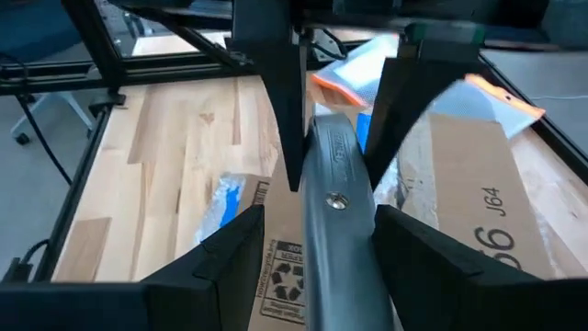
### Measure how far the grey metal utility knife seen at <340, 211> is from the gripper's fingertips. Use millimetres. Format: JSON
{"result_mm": 8}

